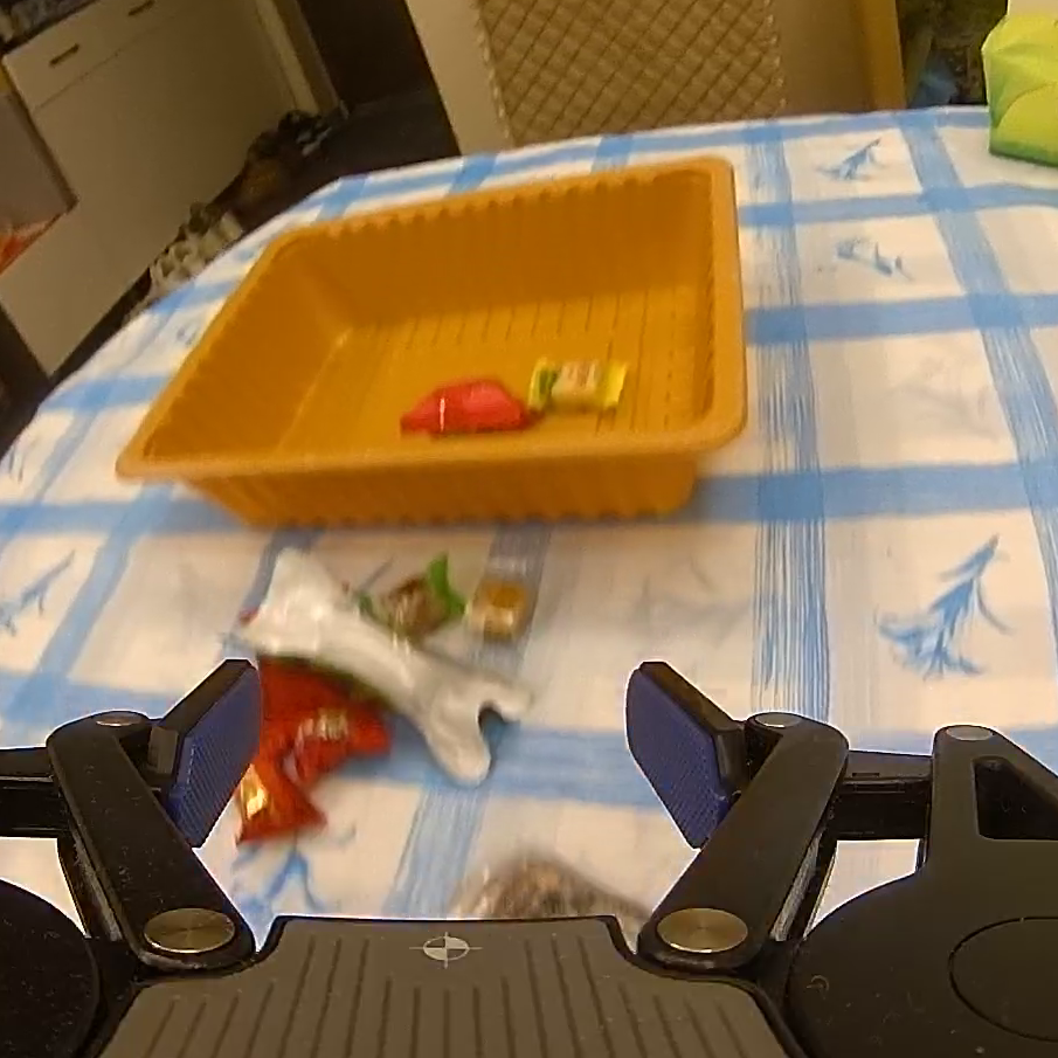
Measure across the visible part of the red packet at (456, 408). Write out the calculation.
Physical size ≈ 5.1 cm
Edge pixels: (410, 410), (527, 405)
Size in pixels = sqrt((527 - 410)^2 + (410 - 405)^2) = 117 px
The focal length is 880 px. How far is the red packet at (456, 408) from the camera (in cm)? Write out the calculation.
Distance from the camera = focal length * physical size / size in pixels = 880 * 5.1 / 117 = 38.4 cm
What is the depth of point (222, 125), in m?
2.79
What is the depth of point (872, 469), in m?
0.33
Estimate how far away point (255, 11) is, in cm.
289.5
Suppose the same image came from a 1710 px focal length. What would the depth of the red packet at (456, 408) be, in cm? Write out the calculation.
Distance from the camera = focal length * physical size / size in pixels = 1710 * 5.1 / 117 = 74.5 cm
